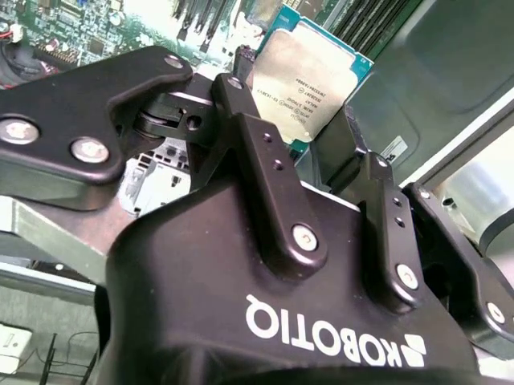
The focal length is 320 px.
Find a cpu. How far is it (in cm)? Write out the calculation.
Position in the image: (309, 67)
Opposite edges: (257, 53), (338, 108)
Size in the image = √((338 − 257)² + (108 − 53)²) = 98 px
Physical size ≈ 4.1 cm
Distance from the camera = focal length × physical size / size in the image = 320 × 4.1 / 98 = 13.4 cm
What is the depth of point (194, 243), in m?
0.058
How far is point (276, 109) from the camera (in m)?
0.134
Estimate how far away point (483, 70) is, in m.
0.180
